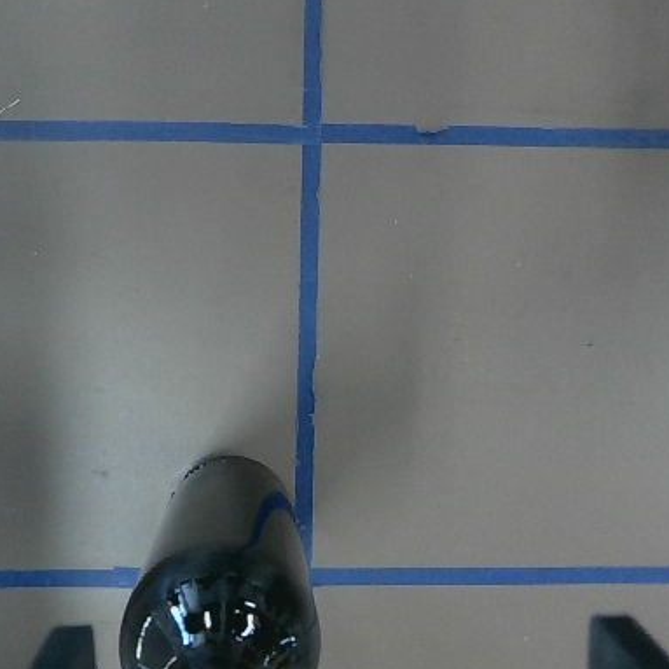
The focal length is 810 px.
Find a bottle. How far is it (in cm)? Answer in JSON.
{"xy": [220, 624], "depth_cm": 27.0}
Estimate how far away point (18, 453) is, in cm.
42.9
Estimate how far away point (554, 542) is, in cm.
44.5
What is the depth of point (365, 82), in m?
0.415
